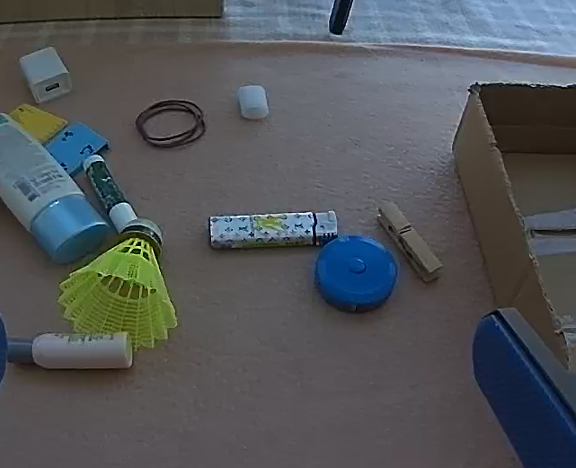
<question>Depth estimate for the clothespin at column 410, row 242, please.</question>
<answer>35.0 cm</answer>
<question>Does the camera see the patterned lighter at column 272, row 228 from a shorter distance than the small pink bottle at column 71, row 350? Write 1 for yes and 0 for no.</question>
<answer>0</answer>
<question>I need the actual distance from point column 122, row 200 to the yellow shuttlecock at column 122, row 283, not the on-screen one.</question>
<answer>9.0 cm</answer>
